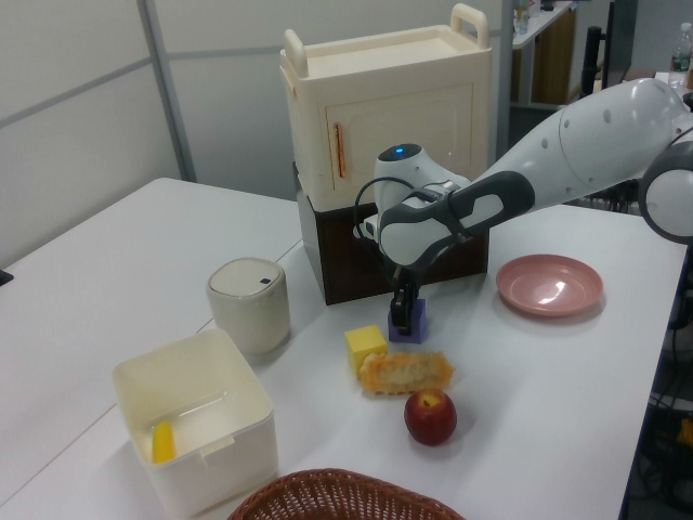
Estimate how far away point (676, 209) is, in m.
0.635
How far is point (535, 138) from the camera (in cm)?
79.7
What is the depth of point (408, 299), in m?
1.145
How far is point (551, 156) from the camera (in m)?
0.777
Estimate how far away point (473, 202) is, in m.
0.835
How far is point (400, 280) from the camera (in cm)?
111.5
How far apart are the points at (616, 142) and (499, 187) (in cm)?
14.4
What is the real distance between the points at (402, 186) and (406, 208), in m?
0.087
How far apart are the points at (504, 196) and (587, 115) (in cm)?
13.3
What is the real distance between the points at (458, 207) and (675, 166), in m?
0.277
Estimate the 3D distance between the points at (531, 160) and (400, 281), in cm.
38.2
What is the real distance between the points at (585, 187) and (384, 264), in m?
0.416
